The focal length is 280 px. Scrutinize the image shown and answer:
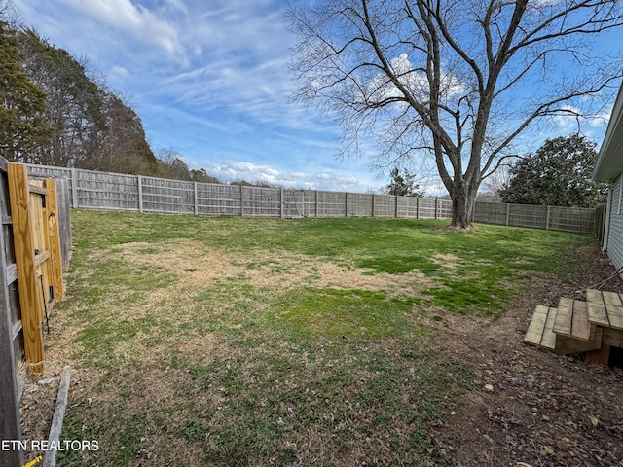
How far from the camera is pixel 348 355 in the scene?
2223 millimetres

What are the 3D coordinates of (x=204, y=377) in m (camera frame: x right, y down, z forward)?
(-0.74, 0.99, 1.92)

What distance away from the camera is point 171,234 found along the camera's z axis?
22.3ft

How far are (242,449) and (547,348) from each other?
2.65 metres

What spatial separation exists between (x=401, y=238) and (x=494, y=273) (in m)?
3.61

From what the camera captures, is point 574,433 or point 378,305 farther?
point 378,305

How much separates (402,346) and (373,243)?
5.32 metres

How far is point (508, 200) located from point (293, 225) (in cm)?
1714

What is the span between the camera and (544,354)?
2.40m

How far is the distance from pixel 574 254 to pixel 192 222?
11.0 m

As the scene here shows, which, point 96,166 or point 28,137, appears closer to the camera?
point 28,137

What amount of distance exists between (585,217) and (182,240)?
18234 millimetres

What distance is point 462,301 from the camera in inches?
141

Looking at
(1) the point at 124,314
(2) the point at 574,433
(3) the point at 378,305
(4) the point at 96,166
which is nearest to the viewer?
(2) the point at 574,433

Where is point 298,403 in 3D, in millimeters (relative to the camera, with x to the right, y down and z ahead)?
(-80, 1039, 1704)

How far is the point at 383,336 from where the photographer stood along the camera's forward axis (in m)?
2.56

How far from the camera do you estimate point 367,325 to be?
2764mm

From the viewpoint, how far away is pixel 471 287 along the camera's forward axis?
4195 mm

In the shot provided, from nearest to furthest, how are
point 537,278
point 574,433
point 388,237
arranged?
point 574,433 < point 537,278 < point 388,237

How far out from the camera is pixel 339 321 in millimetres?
2826

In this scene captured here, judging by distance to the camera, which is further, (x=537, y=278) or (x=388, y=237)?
(x=388, y=237)

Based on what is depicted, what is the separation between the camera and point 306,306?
3.17 metres

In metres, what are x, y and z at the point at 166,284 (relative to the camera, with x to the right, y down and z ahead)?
(-1.89, 0.67, 3.65)
